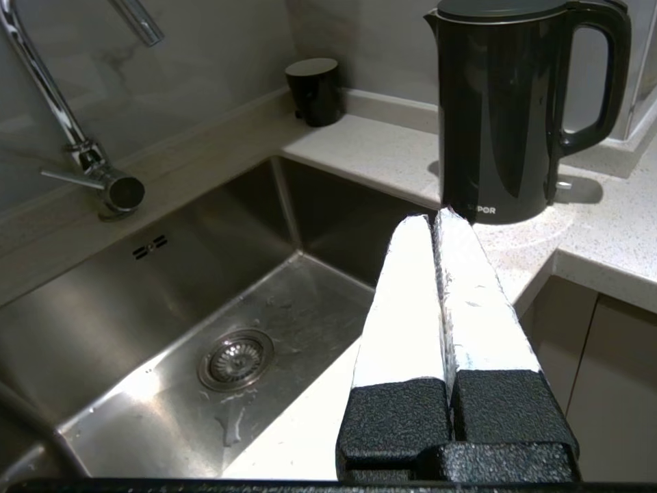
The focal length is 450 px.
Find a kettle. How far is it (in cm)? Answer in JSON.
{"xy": [504, 38], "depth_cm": 40.3}
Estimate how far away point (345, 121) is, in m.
0.810
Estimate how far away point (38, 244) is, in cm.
58.8
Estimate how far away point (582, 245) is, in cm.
49.1
